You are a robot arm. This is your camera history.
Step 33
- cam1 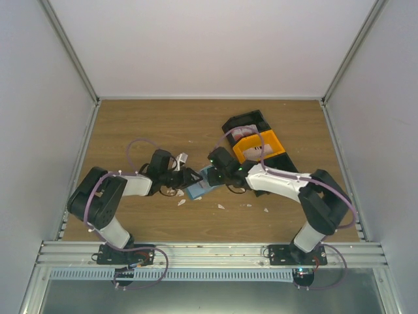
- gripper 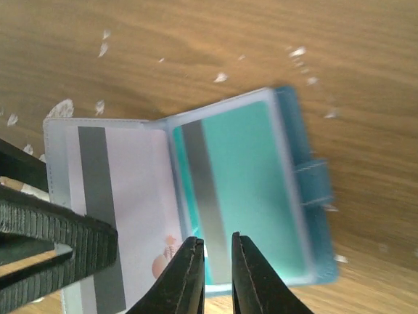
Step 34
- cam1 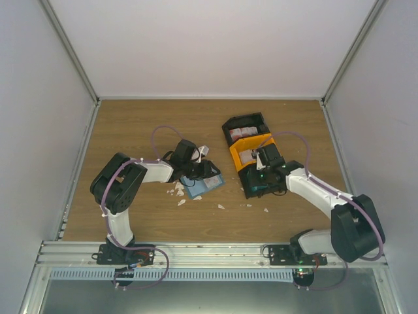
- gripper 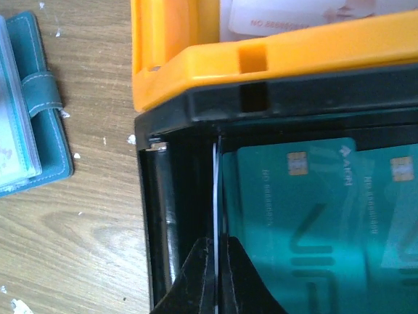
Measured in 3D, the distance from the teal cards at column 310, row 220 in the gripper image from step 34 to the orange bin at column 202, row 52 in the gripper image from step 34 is 89 mm.
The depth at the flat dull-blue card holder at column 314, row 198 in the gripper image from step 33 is 134 mm.
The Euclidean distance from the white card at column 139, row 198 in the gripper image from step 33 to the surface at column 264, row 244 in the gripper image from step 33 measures 63 mm.
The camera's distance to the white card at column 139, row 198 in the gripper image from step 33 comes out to 133 mm.
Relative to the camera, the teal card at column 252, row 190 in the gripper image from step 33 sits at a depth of 141 mm.
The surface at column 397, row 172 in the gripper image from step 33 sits 138 mm from the camera.
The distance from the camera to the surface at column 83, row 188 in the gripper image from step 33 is 109 mm.
